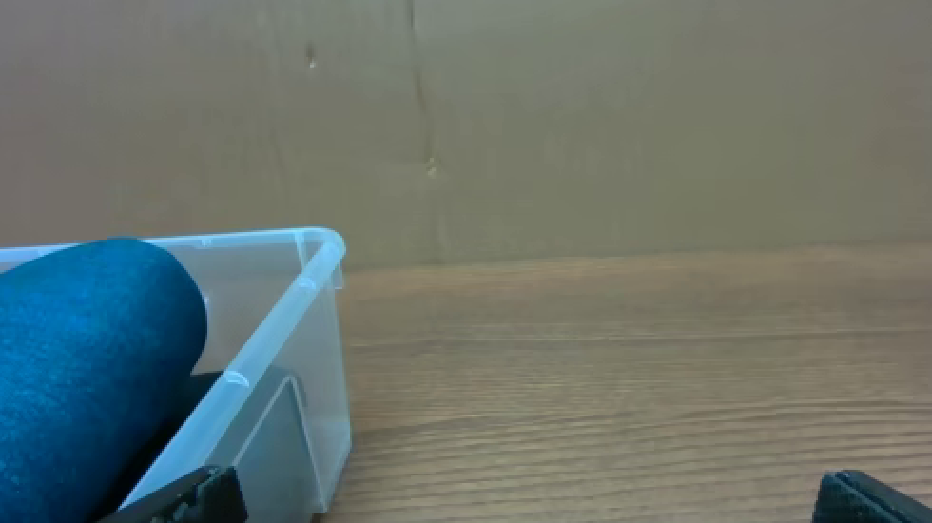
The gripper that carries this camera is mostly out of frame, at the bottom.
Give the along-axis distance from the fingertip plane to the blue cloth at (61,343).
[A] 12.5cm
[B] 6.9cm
[A] 12.5cm

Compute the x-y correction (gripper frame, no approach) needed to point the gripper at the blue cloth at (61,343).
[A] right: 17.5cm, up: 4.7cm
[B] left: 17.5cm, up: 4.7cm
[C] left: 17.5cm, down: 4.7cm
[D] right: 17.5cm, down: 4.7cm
[C] left: 17.5cm, down: 4.7cm

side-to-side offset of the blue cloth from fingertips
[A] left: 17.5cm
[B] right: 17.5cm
[A] left: 17.5cm

